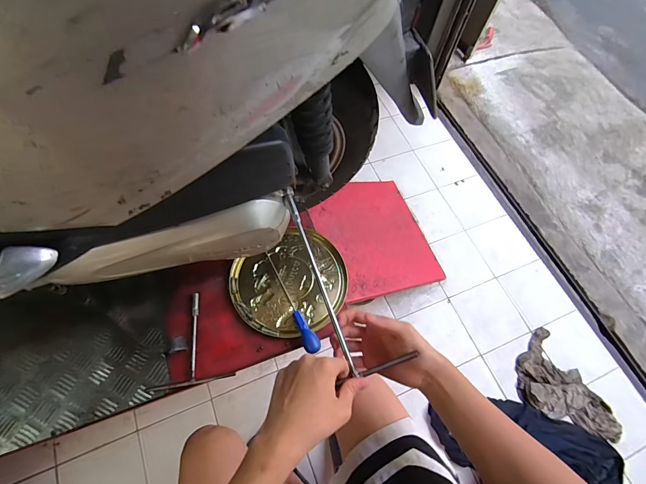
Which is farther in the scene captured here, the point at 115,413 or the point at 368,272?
the point at 368,272

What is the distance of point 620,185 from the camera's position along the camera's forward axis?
1.50 m

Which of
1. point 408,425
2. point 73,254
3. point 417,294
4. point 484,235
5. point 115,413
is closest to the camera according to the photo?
point 73,254

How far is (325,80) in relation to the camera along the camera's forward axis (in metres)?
0.33

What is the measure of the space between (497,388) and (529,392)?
0.09 meters

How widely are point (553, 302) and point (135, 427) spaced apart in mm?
1335

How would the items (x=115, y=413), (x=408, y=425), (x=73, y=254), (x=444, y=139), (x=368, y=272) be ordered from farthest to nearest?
(x=444, y=139) > (x=368, y=272) > (x=115, y=413) > (x=408, y=425) > (x=73, y=254)

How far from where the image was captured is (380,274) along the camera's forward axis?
1037 mm

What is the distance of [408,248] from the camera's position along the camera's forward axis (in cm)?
116.4

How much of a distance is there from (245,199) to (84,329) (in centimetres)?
51.8

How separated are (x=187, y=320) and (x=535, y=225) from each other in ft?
4.23

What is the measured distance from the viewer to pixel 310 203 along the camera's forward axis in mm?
750

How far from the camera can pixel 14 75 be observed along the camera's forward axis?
0.579 feet

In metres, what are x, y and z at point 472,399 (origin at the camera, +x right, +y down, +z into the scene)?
(0.184, 0.194, 0.413)

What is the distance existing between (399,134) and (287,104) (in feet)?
3.79

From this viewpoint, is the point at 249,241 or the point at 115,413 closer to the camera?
the point at 249,241

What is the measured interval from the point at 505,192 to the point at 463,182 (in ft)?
0.62

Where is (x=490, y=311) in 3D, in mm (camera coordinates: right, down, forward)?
(557, 231, 1120)

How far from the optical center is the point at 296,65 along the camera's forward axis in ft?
0.89

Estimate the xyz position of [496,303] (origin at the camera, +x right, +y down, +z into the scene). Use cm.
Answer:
(58.2, 20.6, 113.2)

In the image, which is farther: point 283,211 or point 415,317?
point 415,317

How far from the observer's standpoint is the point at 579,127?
1.64 meters

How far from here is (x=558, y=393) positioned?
98.5 cm
